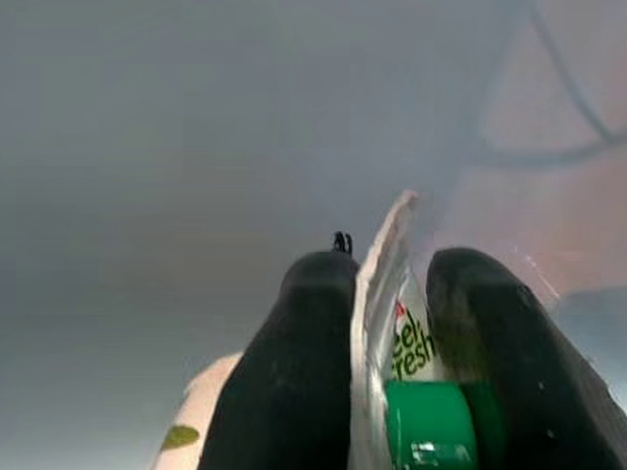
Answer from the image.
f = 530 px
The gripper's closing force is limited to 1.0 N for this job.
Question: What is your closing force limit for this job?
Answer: My closing force limit for this job is 1.0 N.

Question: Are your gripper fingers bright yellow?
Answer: No, my gripper fingers are black.

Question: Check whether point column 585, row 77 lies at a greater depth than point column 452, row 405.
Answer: Yes.

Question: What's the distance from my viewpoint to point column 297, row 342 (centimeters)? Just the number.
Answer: 6.5

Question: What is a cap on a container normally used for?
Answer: A cap is normally used to close a container so its contents don't spill or leak.

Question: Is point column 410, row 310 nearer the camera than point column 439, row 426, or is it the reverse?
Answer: point column 439, row 426

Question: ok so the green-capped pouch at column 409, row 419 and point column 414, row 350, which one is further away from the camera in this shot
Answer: point column 414, row 350

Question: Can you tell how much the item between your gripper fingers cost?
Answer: No, I can't tell its price from this photo.

